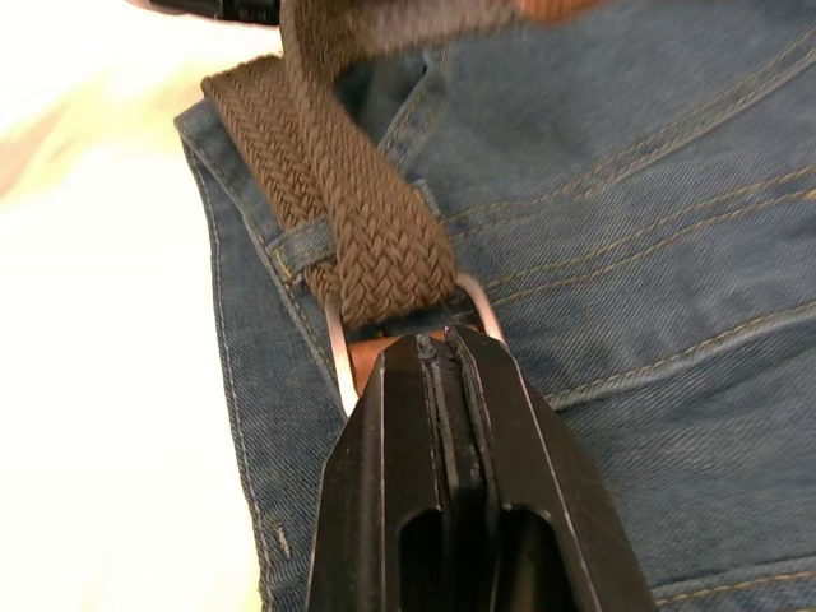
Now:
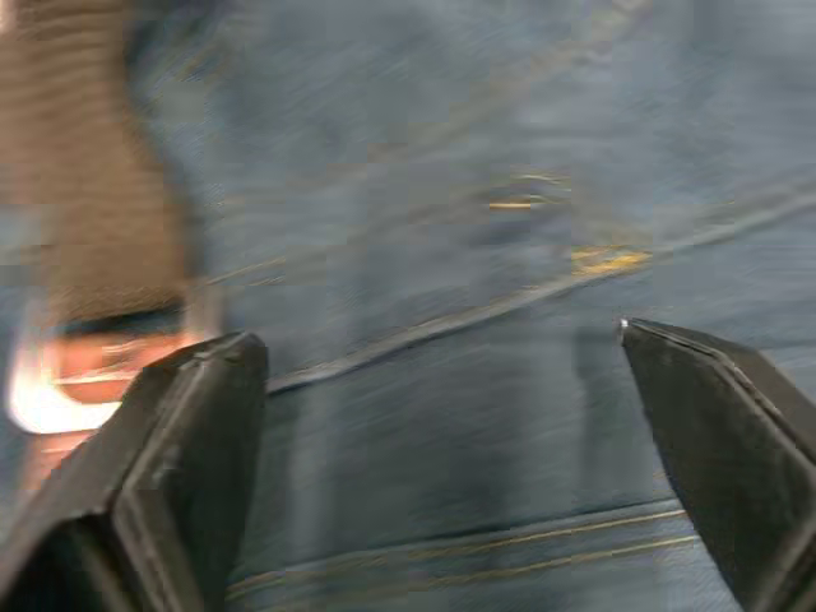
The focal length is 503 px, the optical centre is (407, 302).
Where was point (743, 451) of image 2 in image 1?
on the gripper
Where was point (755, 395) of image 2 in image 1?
on the gripper
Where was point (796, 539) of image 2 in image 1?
on the gripper
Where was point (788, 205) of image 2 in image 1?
out of view
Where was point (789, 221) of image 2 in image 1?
out of view
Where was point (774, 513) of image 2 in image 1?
on the gripper
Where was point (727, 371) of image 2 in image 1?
on the gripper
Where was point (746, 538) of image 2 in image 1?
on the gripper
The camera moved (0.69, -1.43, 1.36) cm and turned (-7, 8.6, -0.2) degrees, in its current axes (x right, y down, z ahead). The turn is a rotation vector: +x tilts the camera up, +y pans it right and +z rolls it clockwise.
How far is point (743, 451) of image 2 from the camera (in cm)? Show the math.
In image 1: it moves with the camera, so can't triangulate
Depth ≈ 6.8 cm
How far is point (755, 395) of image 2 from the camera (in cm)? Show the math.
In image 1: it moves with the camera, so can't triangulate
Depth ≈ 6.6 cm
